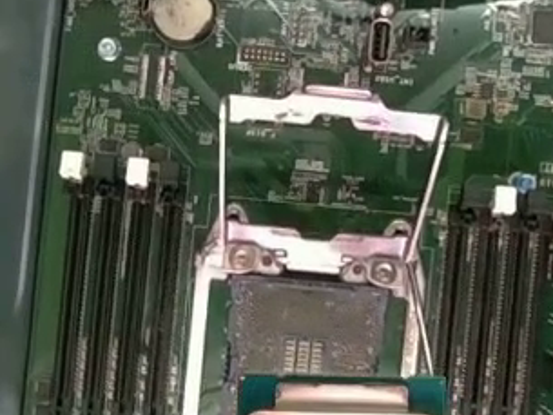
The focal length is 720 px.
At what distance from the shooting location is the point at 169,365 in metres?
0.240

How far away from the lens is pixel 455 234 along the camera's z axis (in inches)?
9.27

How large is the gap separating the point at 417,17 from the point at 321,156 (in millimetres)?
57

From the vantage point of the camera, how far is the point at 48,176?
240 mm

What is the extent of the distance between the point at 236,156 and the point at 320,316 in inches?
2.34

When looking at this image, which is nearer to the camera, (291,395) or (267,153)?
(291,395)

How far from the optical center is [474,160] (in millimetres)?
239

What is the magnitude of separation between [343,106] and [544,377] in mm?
111

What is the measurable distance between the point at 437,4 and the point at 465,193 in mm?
65

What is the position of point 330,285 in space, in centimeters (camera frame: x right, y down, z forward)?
(1.8, 2.5, 23.7)

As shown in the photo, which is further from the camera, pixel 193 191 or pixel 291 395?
pixel 193 191

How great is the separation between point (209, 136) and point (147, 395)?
0.288 ft

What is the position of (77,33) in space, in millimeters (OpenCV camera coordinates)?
(-67, -58, 240)

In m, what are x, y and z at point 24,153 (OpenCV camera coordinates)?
(-0.079, -0.017, 0.226)

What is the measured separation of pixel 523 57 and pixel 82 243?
159 mm

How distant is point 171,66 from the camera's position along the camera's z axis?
24.0cm

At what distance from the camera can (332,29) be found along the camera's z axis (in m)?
0.239

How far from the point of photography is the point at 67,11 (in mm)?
240

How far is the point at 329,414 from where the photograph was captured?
15.3 centimetres

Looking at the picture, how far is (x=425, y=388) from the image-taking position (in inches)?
6.25
